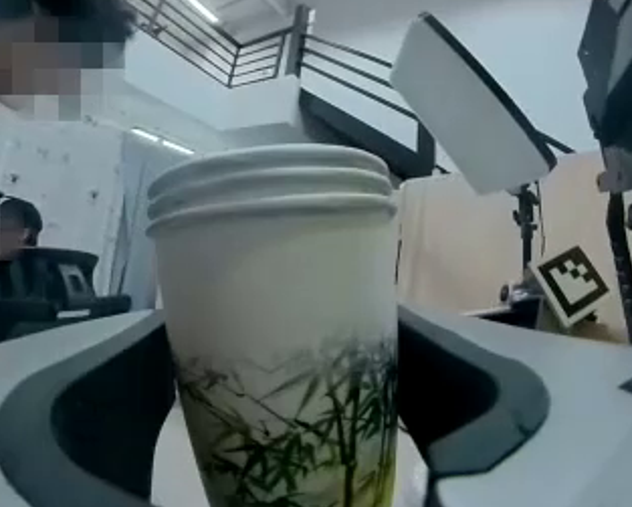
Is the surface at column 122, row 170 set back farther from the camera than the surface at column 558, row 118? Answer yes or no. No.
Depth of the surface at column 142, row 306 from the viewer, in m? 2.13 metres.
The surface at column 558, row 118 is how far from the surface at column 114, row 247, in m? 4.52 metres.
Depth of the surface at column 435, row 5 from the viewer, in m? 3.33 metres.
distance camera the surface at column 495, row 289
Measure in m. 1.71 metres.
